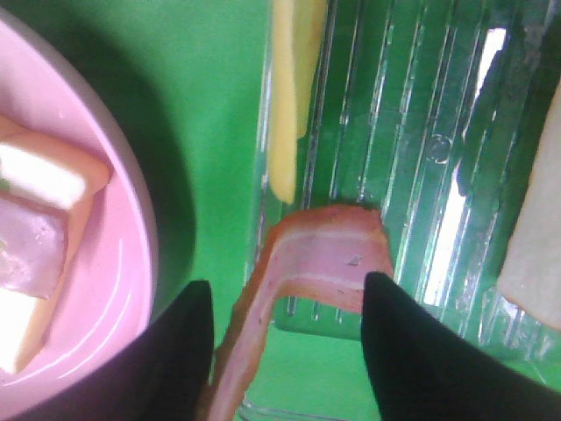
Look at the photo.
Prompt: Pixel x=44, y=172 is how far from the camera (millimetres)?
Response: 164 mm

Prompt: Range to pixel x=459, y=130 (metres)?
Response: 0.175 m

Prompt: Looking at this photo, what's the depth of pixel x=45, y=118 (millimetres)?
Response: 181 mm

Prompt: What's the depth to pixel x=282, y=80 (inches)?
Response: 3.6 in

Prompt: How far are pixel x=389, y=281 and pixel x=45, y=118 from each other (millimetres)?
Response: 151 mm

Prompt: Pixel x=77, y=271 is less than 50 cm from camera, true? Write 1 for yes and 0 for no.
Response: 1

